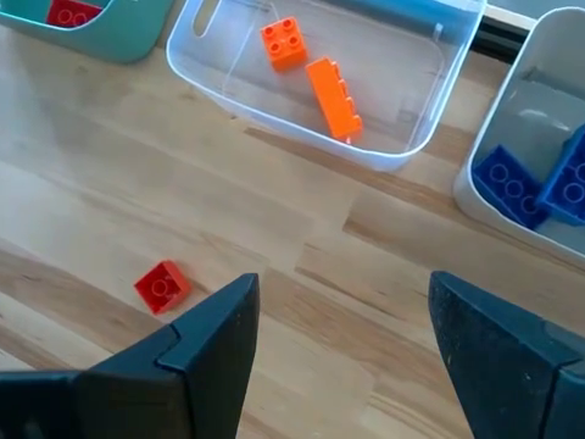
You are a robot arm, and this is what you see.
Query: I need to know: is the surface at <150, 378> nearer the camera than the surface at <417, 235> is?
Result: Yep.
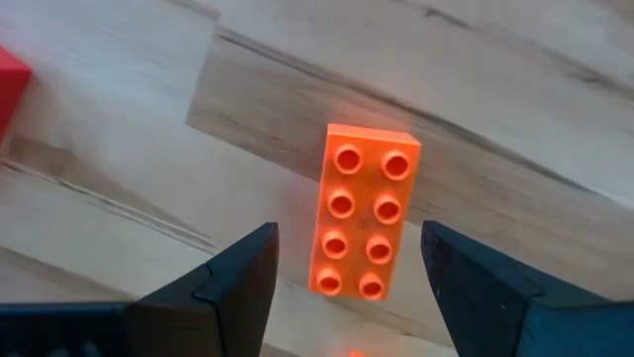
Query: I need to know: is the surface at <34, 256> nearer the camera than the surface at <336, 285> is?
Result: Nope.
